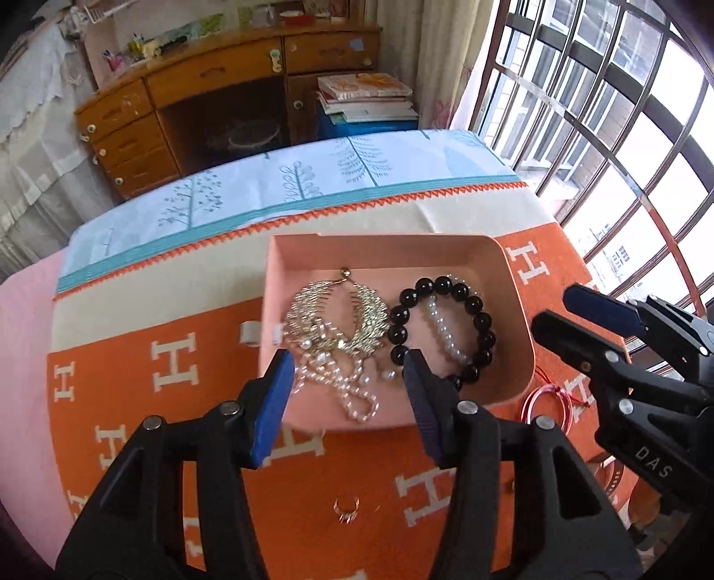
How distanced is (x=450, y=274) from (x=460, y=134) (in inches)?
10.88

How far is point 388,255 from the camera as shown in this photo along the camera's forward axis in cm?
21.4

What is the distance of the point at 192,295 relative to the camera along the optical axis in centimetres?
21.4

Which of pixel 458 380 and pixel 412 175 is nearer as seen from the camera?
pixel 458 380

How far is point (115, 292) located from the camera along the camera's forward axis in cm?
21.0

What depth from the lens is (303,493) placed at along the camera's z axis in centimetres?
14.4

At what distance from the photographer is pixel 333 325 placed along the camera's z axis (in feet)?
0.67

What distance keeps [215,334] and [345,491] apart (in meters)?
0.15

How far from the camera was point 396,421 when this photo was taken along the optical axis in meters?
0.17

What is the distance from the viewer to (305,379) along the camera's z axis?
183 millimetres

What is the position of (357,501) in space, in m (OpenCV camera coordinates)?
(0.005, 0.152, 0.142)

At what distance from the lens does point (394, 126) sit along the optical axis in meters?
0.72

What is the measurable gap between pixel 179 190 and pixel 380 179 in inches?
9.83

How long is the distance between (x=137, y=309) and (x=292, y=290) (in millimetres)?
160

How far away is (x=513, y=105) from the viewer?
58.9cm

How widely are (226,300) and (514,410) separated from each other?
25.4cm

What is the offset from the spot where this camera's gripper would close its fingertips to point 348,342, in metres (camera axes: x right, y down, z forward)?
(-0.001, 0.010, 0.060)

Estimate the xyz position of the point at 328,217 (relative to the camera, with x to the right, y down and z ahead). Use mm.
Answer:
(-21, -60, 259)

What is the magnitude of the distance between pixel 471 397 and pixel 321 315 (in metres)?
0.13

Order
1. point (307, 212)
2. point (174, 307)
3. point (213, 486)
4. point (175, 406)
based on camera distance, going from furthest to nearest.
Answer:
point (307, 212)
point (174, 307)
point (175, 406)
point (213, 486)

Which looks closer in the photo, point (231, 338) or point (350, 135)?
point (231, 338)

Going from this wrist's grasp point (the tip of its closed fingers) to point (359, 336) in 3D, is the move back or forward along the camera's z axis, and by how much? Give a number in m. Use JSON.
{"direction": "forward", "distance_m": 0.060}

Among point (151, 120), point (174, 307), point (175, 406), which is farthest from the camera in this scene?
point (151, 120)

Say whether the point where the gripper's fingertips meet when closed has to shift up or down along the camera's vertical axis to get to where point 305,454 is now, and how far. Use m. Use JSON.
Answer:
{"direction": "down", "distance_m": 0.085}

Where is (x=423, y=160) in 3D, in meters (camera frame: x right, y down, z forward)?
(0.093, -0.151, 0.317)

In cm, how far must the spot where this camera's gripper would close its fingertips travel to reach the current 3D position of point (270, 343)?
5.7
